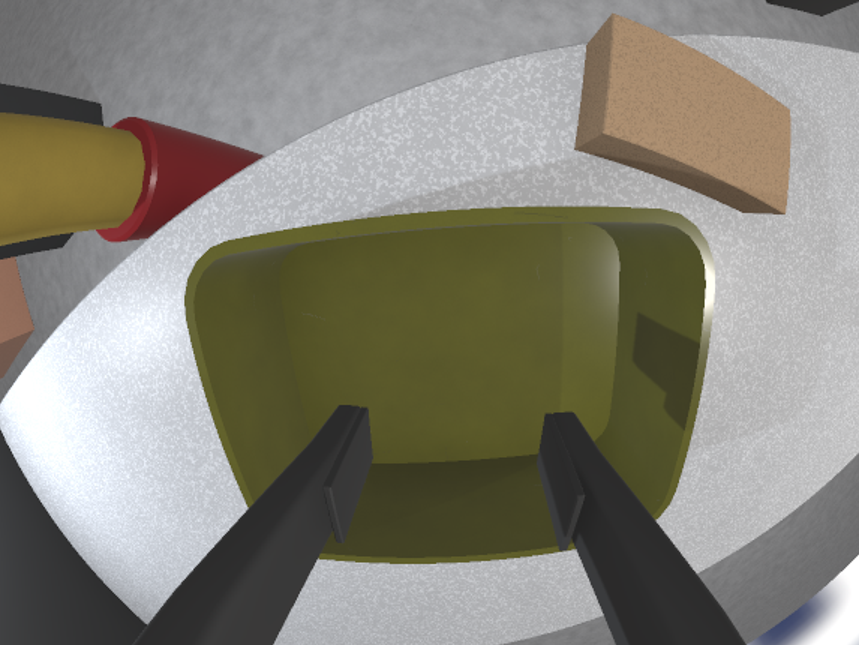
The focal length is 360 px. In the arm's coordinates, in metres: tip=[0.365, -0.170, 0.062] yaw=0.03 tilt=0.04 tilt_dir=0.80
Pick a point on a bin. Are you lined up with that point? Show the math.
Bin: pixel (457, 362)
Spot straight below the gripper: (453, 356)
Gap right in the picture ≈ 0.003 m
Gap up in the picture ≈ -0.003 m
Picture right, in the arm's axes = (cos(yaw), sin(yaw)) = (cos(0.03), sin(0.03)) = (1.000, 0.030)
Picture up, in the arm's axes = (-sin(yaw), cos(yaw)) = (-0.030, 1.000)
Move = gap right × picture right + gap up × picture up = 0.003 × (1.000, 0.030) + (-0.003) × (-0.030, 1.000) = (0.003, -0.003) m
Goal = tip + move = (0.365, -0.170) + (0.003, -0.003) = (0.368, -0.173) m
Distance to move = √(0.003² + (-0.003)²) = 0.004 m
Lined up (within 0.02 m)? 0.004 < 0.02, so yes
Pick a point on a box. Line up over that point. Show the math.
Box: pixel (682, 119)
Spot straight below the gripper: (453, 356)
Gap right in the picture ≈ 0.111 m
Gap up in the picture ≈ 0.139 m
Picture right, in the arm's axes = (cos(yaw), sin(yaw)) = (cos(0.03), sin(0.03)) = (1.000, 0.030)
Picture up, in the arm's axes = (-sin(yaw), cos(yaw)) = (-0.030, 1.000)
Move = gap right × picture right + gap up × picture up = 0.111 × (1.000, 0.030) + 0.139 × (-0.030, 1.000) = (0.107, 0.142) m
Goal = tip + move = (0.365, -0.170) + (0.107, 0.142) = (0.472, -0.028) m
Distance to move = √(0.107² + 0.142²) = 0.178 m
Already lined up (within 0.02 m)? 0.178 ≥ 0.02, so no
